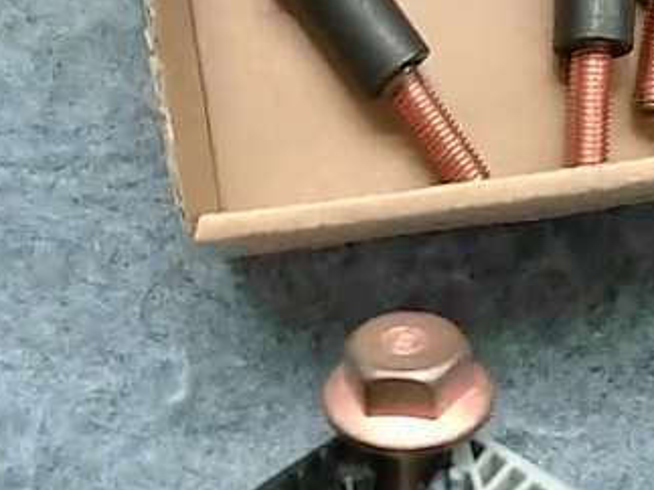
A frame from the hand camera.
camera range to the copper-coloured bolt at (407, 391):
0.111 metres
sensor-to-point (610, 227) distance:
0.212 metres
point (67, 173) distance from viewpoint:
0.214 metres
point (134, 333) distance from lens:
0.210 metres
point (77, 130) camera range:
0.215 metres
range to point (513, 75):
0.213 metres
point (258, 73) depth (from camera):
0.213 metres
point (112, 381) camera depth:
0.209 metres
